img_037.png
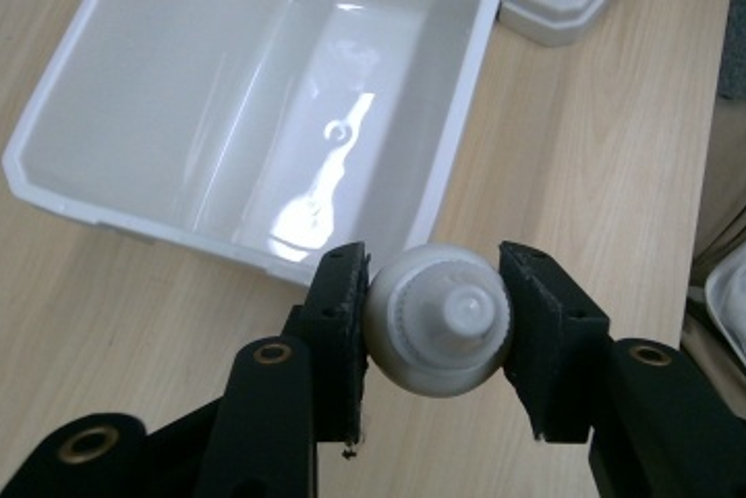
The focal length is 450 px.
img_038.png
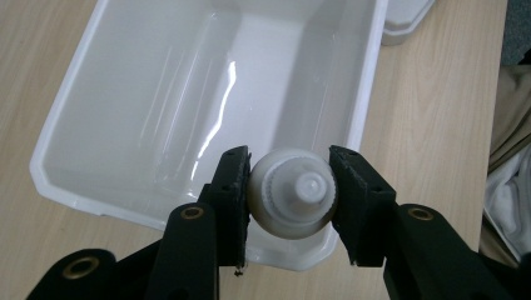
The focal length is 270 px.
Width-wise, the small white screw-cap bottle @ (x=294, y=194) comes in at 3 cm.
